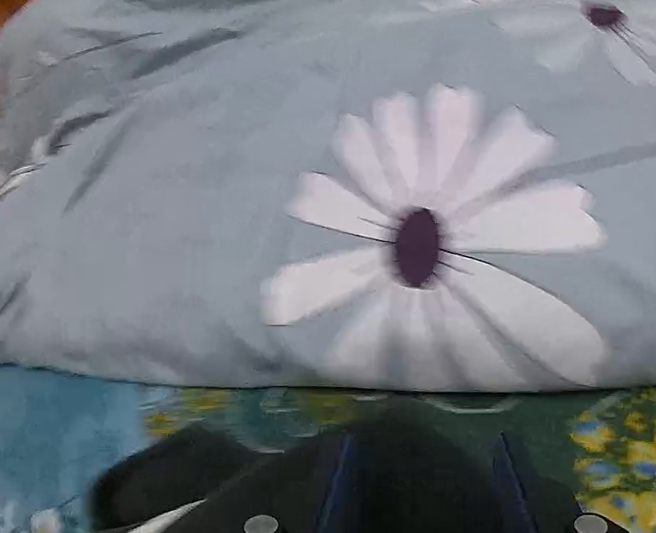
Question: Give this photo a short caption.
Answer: Floral fabric seen past a gripper

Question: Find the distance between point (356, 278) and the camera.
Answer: 24.0 cm.

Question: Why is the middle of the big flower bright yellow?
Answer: The middle of the big flower isn't yellow; it's dark purple.

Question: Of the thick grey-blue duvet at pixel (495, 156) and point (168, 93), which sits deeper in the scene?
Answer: Point (168, 93).

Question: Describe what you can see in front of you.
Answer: A puffy grey-blue piece of bedding, printed with large pale flowers, fills most of the view. It rests on a colourful cloth with blue, green and yellow areas and a floral pattern. The dark parts of my gripper show along the bottom edge.

